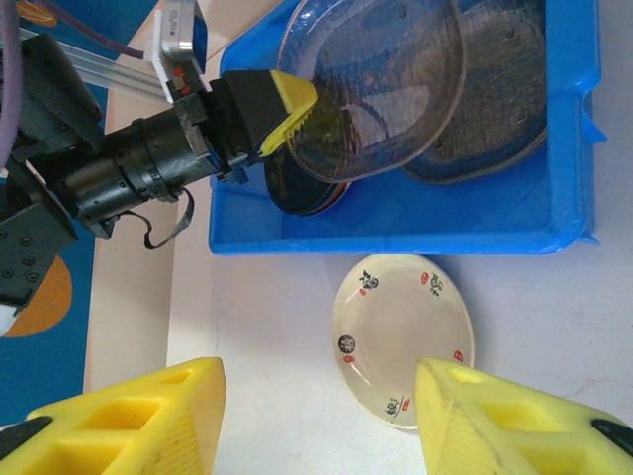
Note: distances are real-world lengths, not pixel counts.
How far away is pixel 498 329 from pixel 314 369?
217 mm

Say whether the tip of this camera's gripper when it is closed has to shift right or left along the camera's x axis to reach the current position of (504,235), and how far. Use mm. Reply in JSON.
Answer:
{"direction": "right", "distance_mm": 94}

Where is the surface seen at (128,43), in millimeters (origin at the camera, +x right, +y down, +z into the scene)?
(-332, -346, 686)

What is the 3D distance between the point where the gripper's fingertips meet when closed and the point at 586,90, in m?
0.182

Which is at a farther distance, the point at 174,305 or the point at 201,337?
the point at 174,305

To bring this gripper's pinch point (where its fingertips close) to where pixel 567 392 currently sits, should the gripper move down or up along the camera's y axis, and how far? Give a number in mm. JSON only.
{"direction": "down", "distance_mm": 67}

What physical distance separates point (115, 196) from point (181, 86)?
92 millimetres

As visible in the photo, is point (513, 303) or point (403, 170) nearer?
point (513, 303)

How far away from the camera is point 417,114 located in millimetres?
241

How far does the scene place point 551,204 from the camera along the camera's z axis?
7.09 inches

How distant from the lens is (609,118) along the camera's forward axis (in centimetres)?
24.5

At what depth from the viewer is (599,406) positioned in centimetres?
23.6

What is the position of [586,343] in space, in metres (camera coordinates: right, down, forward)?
(0.172, 0.067, 0.244)

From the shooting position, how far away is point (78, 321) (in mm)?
714

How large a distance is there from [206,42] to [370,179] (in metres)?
0.190

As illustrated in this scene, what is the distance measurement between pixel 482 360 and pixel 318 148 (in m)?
0.203

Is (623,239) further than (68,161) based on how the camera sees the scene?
No

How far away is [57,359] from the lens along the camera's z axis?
27.13 inches

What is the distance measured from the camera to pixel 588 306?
24.5cm

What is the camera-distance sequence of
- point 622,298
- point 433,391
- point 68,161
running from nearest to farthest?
point 433,391 < point 622,298 < point 68,161

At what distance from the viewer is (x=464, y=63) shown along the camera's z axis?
21.7cm

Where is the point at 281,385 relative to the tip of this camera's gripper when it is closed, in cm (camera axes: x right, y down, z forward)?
(-4.2, 14.8, 38.2)

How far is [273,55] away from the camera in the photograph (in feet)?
1.416

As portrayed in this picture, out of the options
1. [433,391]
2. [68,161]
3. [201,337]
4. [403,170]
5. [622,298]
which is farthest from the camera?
[201,337]

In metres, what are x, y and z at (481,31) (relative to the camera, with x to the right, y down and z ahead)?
(0.126, -0.156, 0.291)

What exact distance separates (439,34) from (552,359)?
22.2 cm

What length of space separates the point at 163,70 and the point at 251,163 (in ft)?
0.289
